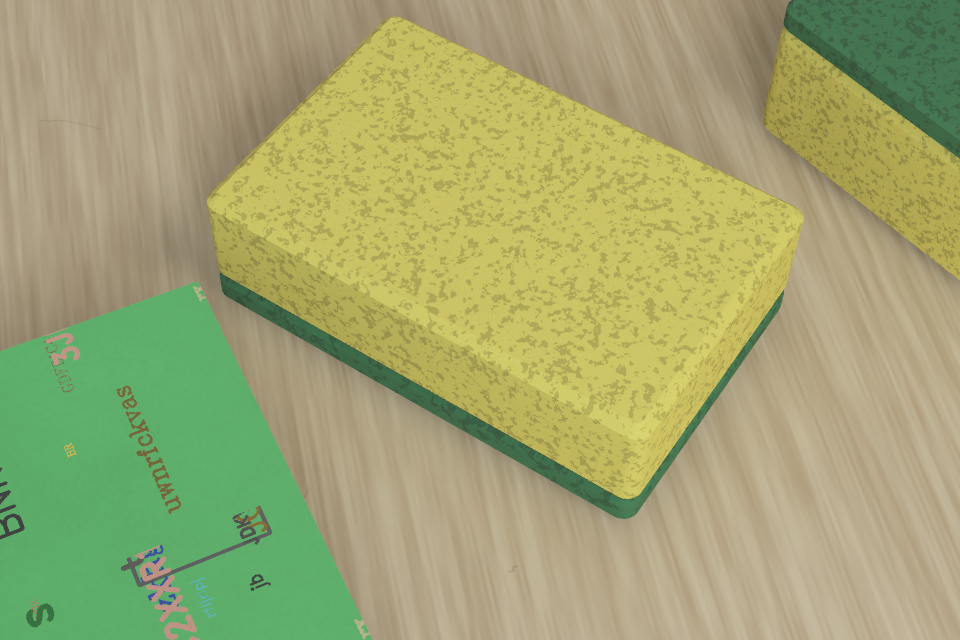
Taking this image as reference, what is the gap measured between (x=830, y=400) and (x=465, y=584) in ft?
0.259

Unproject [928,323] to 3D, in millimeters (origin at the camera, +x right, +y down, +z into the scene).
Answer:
(87, 1, 330)

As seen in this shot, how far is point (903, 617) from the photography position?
0.292 metres

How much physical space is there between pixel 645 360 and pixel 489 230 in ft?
0.127

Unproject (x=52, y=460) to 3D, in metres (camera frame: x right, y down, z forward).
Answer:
(-0.071, 0.023, 0.281)

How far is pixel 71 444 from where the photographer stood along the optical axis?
28.3 cm

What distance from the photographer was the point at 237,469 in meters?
0.281

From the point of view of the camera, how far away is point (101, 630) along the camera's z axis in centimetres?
26.3

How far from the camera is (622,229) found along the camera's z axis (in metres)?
0.305

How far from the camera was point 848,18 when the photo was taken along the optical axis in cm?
33.0

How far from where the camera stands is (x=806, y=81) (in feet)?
1.109

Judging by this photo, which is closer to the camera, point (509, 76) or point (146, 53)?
point (509, 76)

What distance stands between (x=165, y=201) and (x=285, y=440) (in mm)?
64

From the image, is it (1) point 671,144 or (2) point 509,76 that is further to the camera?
(1) point 671,144

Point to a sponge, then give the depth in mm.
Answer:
(506, 259), 300 mm

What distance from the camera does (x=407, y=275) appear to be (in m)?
0.298

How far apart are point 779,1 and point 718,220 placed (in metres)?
0.097

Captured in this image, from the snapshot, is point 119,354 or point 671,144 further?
point 671,144
